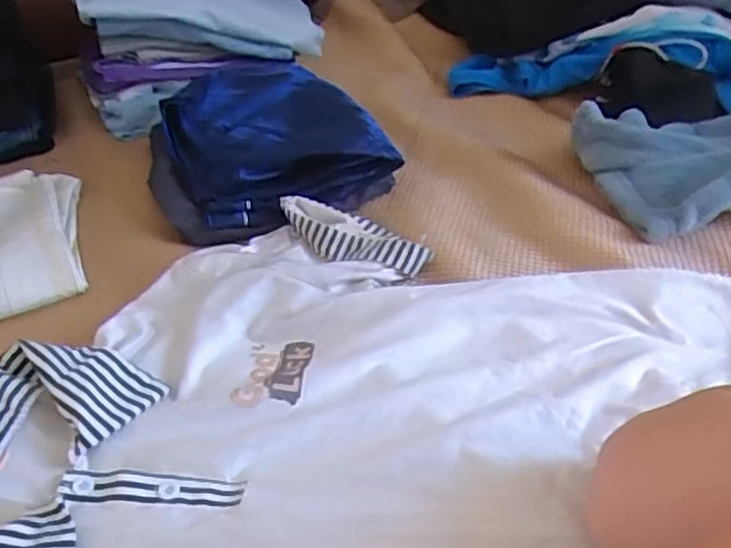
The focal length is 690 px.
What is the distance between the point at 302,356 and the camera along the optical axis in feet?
1.878

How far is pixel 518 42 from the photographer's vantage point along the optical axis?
1.108 meters

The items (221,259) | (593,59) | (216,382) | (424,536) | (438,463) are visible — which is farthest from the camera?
(593,59)

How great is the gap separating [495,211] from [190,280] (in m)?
0.327

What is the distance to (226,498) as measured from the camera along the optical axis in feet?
1.553

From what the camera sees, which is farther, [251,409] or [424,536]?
[251,409]

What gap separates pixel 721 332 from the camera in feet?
1.973

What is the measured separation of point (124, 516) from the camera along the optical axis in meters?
0.458

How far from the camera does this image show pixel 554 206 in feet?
2.401

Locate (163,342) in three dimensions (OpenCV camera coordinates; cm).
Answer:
(-16.9, 5.7, 57.1)

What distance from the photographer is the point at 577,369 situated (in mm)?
558

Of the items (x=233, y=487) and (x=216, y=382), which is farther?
(x=216, y=382)

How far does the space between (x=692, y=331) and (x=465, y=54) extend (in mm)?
634

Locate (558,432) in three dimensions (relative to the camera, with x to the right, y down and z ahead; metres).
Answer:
(0.142, 0.117, 0.518)

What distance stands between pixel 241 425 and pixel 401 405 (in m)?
0.123

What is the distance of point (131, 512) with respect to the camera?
460 mm

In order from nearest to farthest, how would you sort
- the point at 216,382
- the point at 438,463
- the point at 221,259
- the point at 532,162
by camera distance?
1. the point at 438,463
2. the point at 216,382
3. the point at 221,259
4. the point at 532,162

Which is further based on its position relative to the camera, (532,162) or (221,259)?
(532,162)

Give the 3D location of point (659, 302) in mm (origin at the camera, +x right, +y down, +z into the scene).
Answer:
(255, 25, 615)

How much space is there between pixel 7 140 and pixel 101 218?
0.219m

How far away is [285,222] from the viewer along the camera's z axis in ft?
2.313

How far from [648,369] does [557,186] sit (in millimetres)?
268

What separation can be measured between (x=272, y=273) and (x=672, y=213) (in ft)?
1.281
